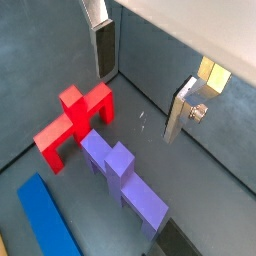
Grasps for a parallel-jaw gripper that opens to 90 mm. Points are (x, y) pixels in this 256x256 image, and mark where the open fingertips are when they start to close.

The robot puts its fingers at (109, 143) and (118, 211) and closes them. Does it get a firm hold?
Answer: Yes

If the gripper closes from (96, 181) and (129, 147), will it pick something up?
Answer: Yes

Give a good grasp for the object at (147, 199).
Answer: [[101, 193], [132, 147]]

